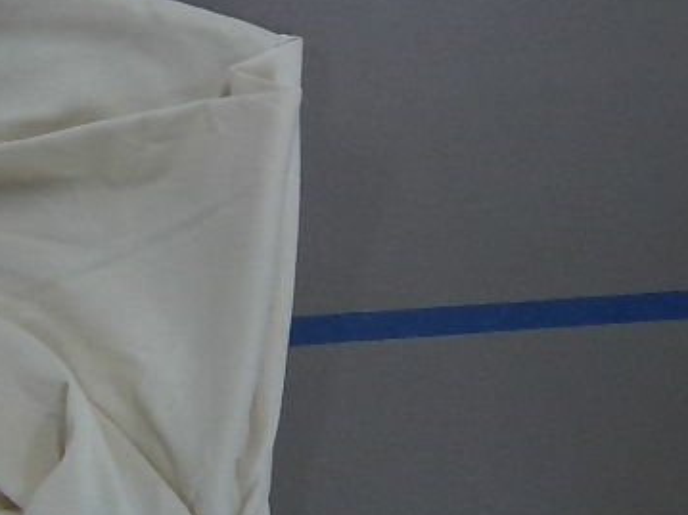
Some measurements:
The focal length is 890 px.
**Question:** What is the Euclidean distance between point (439,257) and point (671,242), in cm? Round it.
**Answer:** 9 centimetres

**Question:** Say how far point (125,236) is from point (639,186). Give it in cm. Round it.
**Answer:** 19 centimetres

**Question:** What's the distance to point (439,257) from the camera position, in cm? Round it.
**Answer:** 32 centimetres

**Question:** Guess how far point (192,213) is from the lens. Give it in cm. Round it.
**Answer:** 31 centimetres

**Question:** What's the distance between point (349,106) and point (192,213), in cm? Round it.
**Answer:** 7 centimetres

**Question:** Taking 59 centimetres as the threshold, is point (125,236) beyond it from the camera?
**Answer:** nope

**Question:** Are the camera and point (671,242) separated by more than 50 centimetres?
**Answer:** nope

